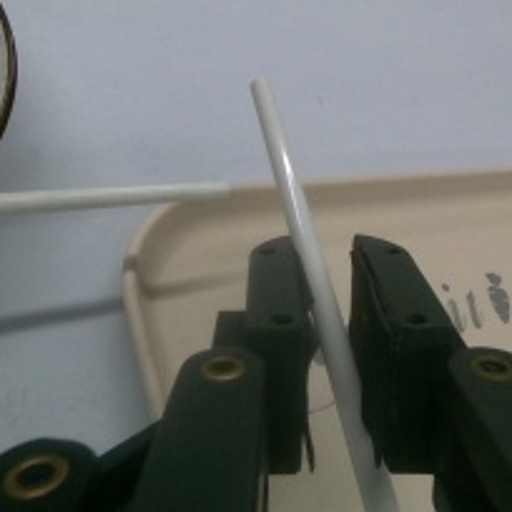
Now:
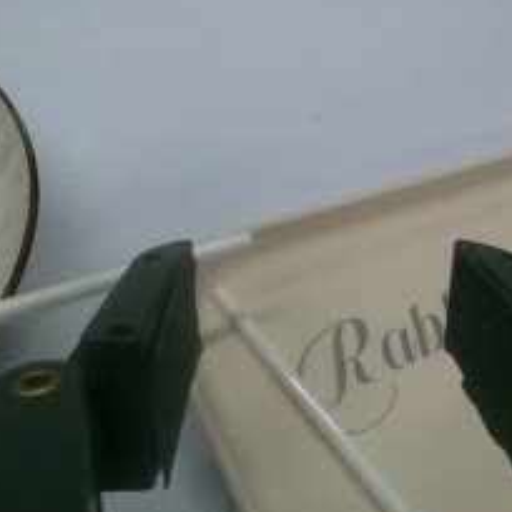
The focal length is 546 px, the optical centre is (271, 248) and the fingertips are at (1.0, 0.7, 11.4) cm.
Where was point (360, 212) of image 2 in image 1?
[343, 194]
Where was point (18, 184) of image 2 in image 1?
out of view
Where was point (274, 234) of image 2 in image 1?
[253, 199]
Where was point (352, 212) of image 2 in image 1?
[336, 192]
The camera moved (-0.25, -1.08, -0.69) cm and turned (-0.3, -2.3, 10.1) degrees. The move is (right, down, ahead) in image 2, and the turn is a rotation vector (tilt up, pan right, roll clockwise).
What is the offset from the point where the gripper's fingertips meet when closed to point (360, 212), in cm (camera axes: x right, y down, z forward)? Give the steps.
In image 1: (343, 194)
Lens distortion: small
With the camera's turn undone = (343, 194) rotated by (0.3, 2.3, -10.1) degrees = (354, 177)
Parallax in y = 177 − 212 = -35 px
Pixels from centre = 177 − 248 = -71 px
Depth = (focal length × move down − pixels from centre × move ahead) ÷ parallax = (546 × (-1.08) − (-71) × (-0.69)) ÷ (-35) = (-589.68 − 48.99) ÷ (-35) = -638.67 ÷ (-35) = 18.2 cm
Right of the camera = (x − centre x) × depth ÷ focal length = (360 − 271) × 18.2 ÷ 546 = 3.0 cm
Down from the camera = (y − centre y) × depth ÷ focal length = (212 − 248) × 18.2 ÷ 546 = -1.2 cm
Offset = (right, down, depth) − fingertips = (3.0, -1.2, 18.2) − (1.0, 0.7, 11.4) = (2.0, -1.9, 6.8) cm
Between the fingers? no
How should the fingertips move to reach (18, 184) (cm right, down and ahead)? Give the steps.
In image 1: out of view, so can't triangulate
Depth by eye ≈ 14.5 cm
Right of the camera = (x − centre x) × depth ÷ focal length = (18 − 271) × 14.5 ÷ 546 = -6.7 cm
Down from the camera = (y − centre y) × depth ÷ focal length = (184 − 248) × 14.5 ÷ 546 = -1.7 cm
Offset = (right, down, depth) − fingertips = (-6.7, -1.7, 14.5) − (1.0, 0.7, 11.4) = (-7.7, -2.4, 3.1) cm
Between the fingers? no
